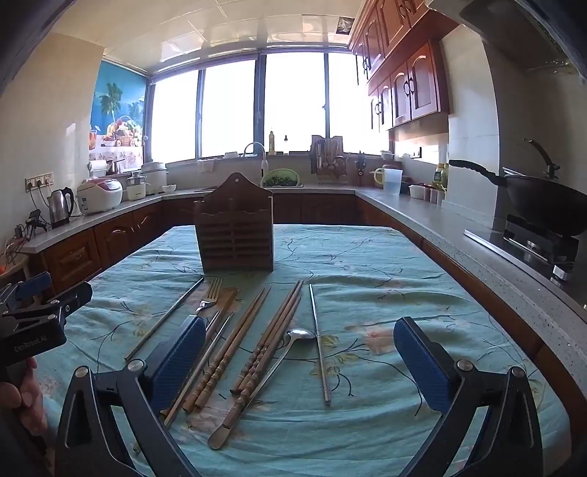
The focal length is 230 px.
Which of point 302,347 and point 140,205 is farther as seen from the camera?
point 140,205

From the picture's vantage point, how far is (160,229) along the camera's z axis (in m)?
1.441

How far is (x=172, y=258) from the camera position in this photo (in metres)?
0.472

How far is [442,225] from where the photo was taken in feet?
1.839

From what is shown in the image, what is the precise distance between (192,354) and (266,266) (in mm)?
336

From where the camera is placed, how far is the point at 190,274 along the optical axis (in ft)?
1.310

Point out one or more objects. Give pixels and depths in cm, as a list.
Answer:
- wooden holder (234, 235): 39.3 cm
- utensils (265, 338): 24.8 cm

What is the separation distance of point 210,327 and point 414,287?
32.3cm

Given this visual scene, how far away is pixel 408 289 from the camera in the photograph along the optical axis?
0.342 m

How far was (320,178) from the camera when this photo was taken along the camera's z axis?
179.0 cm

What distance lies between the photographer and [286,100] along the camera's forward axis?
182.6 centimetres

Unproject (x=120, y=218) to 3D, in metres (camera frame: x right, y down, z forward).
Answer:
(-1.030, -0.188, 1.006)

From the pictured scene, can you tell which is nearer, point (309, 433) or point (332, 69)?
point (309, 433)

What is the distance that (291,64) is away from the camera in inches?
66.12

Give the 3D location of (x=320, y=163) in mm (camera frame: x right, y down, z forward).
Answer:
(182, -706, 1725)

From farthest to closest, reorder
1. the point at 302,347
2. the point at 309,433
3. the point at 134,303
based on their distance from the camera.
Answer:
the point at 134,303
the point at 302,347
the point at 309,433

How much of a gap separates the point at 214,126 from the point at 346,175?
1383mm

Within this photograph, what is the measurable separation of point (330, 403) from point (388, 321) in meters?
0.147
